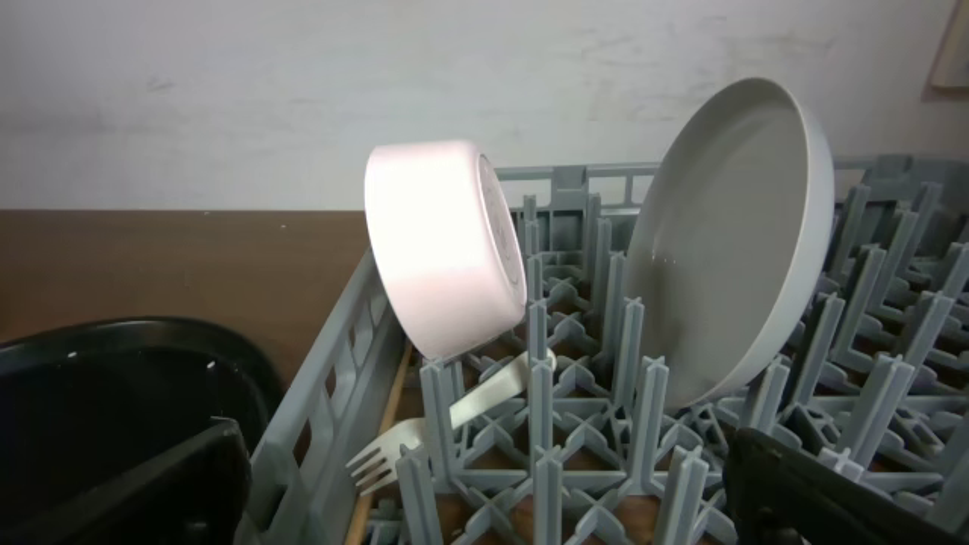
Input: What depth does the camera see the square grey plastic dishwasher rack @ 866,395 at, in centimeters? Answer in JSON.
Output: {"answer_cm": 23.1}
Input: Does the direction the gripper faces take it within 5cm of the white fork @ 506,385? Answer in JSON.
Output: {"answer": false}
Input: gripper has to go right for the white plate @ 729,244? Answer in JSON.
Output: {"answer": true}
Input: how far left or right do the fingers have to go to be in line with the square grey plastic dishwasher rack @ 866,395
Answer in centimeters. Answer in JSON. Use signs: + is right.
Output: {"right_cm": 18.3}
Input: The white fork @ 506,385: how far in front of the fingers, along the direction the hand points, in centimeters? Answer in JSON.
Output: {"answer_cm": 18.2}
